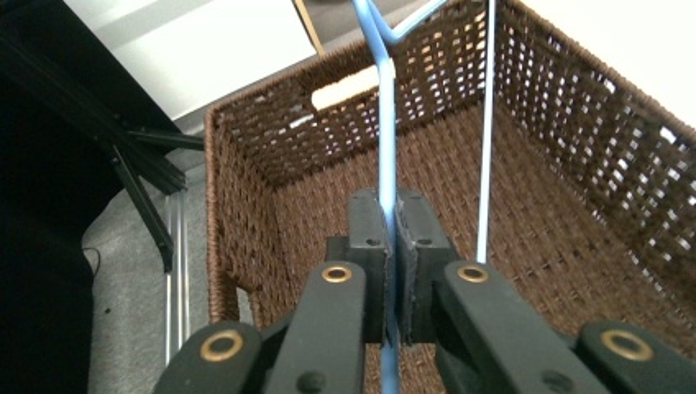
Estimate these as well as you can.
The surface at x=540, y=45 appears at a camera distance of 252 mm.
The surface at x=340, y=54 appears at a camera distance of 292 mm.
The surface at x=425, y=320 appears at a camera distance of 81 mm.
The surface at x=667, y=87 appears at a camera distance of 321 mm.
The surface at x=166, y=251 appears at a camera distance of 1129 mm.
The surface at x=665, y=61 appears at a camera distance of 336 mm.
